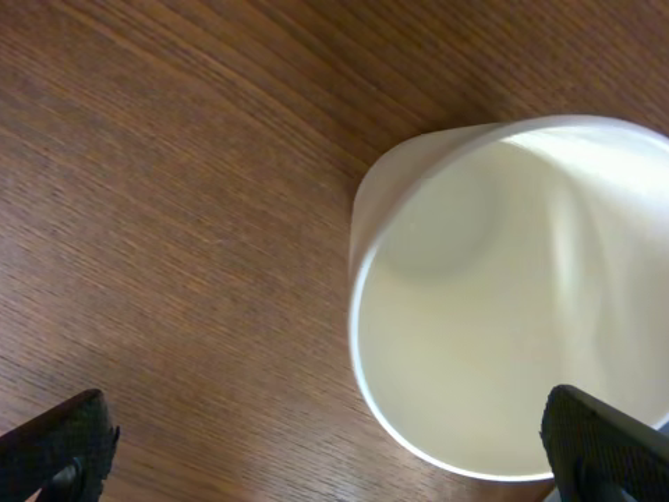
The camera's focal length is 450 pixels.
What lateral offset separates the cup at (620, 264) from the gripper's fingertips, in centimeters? Something like 7.6 centimeters to the right.
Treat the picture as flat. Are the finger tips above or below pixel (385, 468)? The finger tips appear above pixel (385, 468) in the picture.
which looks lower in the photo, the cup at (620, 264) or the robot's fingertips The robot's fingertips are lower in the photo.
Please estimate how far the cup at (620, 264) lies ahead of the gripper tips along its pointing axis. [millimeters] Looks like 33 millimeters.
